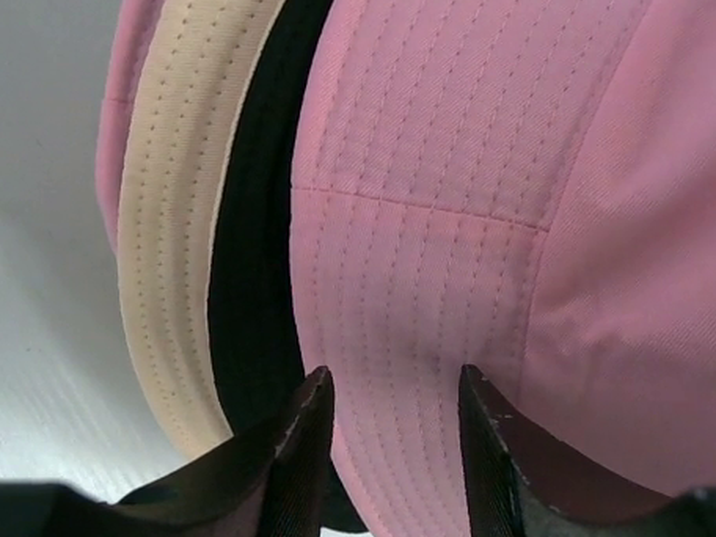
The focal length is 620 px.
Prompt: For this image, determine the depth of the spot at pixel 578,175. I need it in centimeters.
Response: The camera is 12.6 centimeters from the spot at pixel 578,175.

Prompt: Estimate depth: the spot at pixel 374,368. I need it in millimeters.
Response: Maybe 158 millimeters.

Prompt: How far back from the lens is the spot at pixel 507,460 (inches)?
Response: 3.3 inches or so.

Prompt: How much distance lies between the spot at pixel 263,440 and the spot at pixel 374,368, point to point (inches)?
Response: roughly 2.5 inches

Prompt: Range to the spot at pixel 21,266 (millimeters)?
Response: About 244 millimeters.

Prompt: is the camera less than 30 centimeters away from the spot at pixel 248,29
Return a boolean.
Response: True

